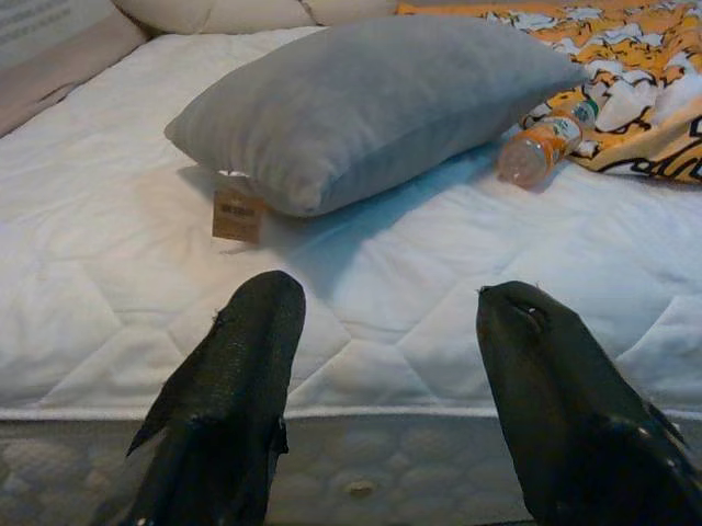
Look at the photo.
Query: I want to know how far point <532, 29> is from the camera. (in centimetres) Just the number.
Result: 101.3
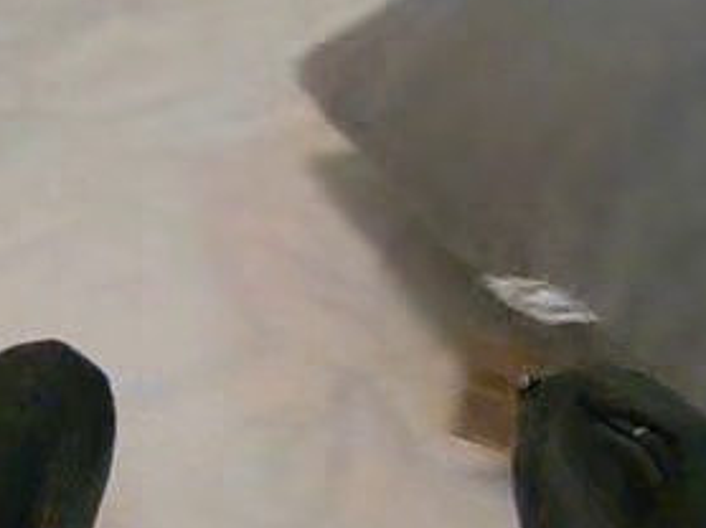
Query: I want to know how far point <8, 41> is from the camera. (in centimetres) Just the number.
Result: 57.4
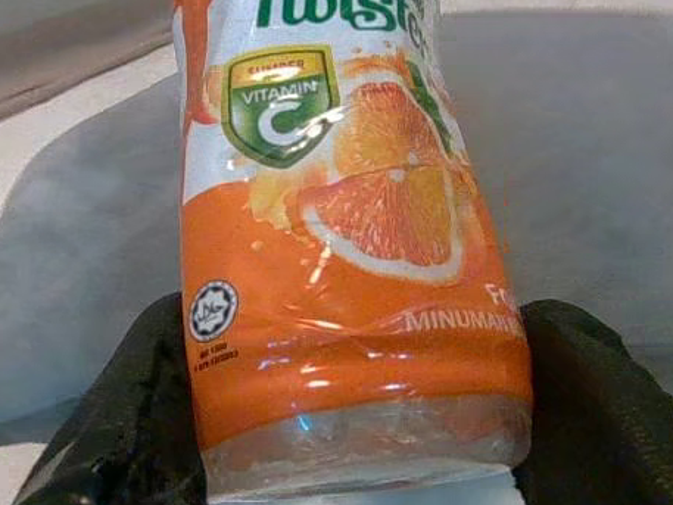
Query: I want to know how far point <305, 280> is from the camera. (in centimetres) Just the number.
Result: 7.2
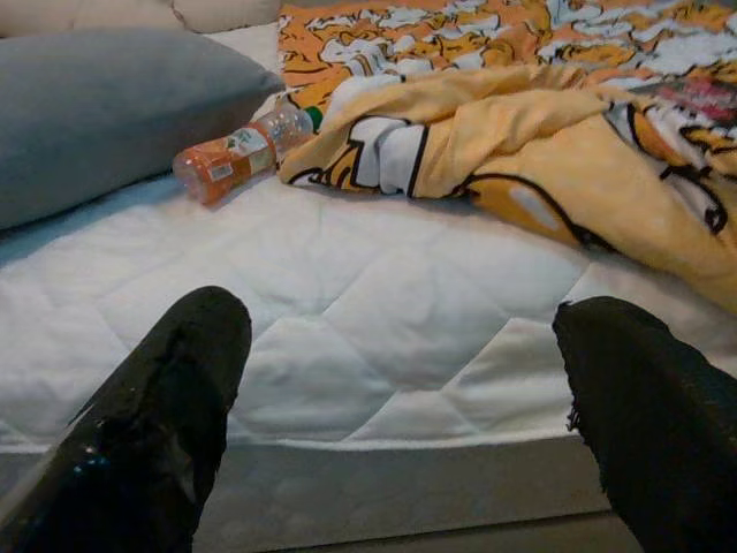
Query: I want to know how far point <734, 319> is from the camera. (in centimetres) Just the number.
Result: 33.1
